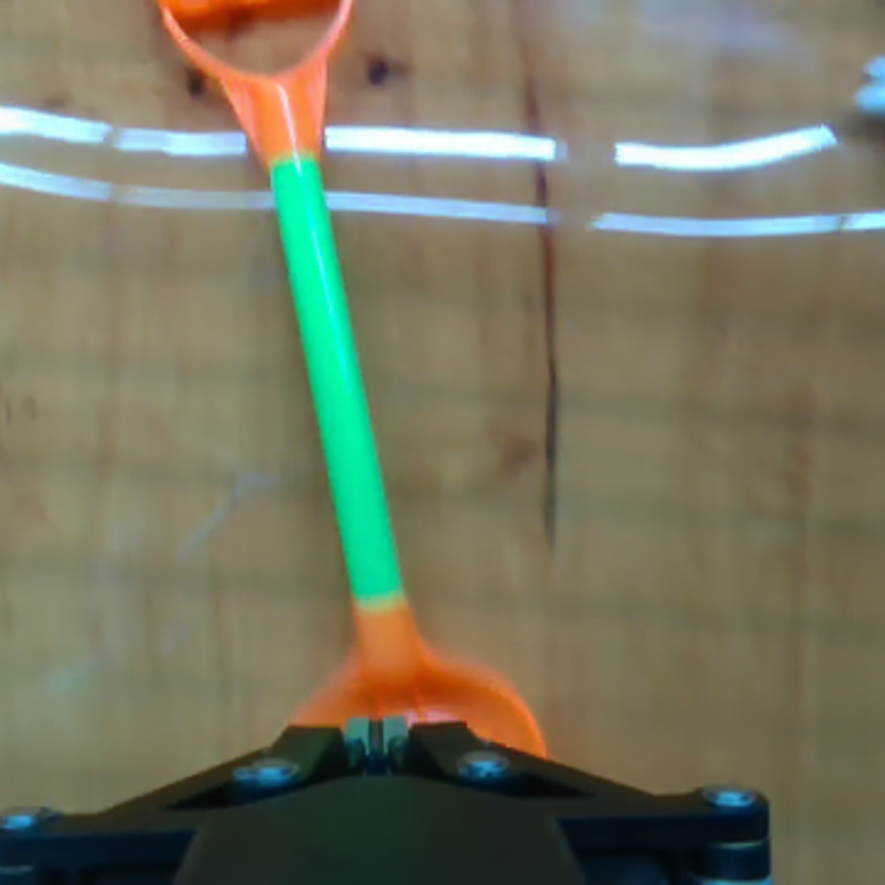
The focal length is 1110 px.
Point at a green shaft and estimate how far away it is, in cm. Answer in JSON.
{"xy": [298, 175], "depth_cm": 42.1}
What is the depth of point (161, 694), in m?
0.44
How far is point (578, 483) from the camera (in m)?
0.45
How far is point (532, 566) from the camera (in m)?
0.45
